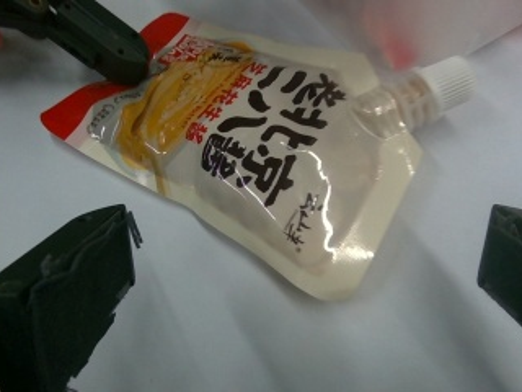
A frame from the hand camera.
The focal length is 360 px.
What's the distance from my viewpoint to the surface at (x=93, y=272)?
around 7.0 centimeters
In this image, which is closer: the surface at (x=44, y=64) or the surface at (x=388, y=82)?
the surface at (x=388, y=82)
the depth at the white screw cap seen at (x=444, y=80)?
around 12.3 centimeters
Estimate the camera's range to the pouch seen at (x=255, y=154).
around 12.9 centimeters
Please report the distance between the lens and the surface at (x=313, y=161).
around 12.5 centimeters
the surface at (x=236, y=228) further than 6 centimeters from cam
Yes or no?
yes
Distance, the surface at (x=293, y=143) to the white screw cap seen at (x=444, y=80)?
around 5.8 centimeters
